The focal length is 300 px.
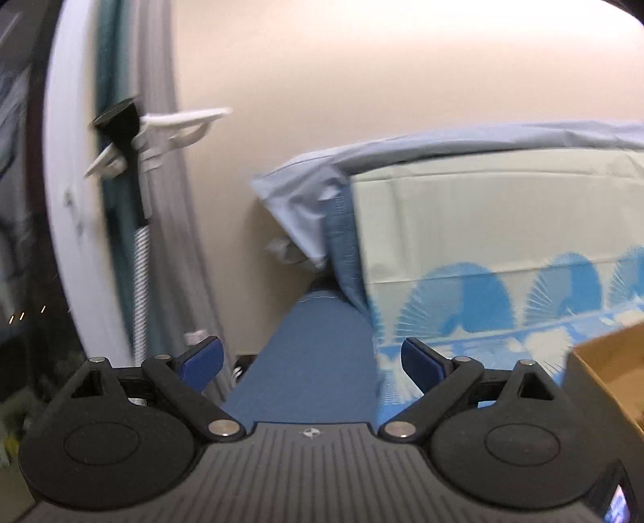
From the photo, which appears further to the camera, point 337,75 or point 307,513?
point 337,75

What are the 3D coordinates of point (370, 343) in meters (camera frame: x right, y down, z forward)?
(0.103, 0.136, 0.530)

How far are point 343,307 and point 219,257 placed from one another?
500 mm

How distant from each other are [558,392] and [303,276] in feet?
2.637

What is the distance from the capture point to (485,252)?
0.557m

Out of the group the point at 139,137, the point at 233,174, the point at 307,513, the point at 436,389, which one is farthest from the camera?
the point at 233,174

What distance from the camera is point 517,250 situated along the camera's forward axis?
539mm

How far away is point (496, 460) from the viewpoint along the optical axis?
0.044 metres

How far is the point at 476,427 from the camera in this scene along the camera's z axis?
0.056m

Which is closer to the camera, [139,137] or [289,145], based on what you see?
[139,137]

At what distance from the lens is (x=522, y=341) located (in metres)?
0.525

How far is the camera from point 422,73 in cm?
65.1

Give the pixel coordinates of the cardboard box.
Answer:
[612,370]

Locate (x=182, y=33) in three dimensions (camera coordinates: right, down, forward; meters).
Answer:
(-0.484, -0.865, 0.762)

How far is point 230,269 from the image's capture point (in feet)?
3.002

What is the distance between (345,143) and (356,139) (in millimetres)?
30

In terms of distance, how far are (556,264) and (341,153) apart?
564 millimetres

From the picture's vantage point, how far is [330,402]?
1.037ft
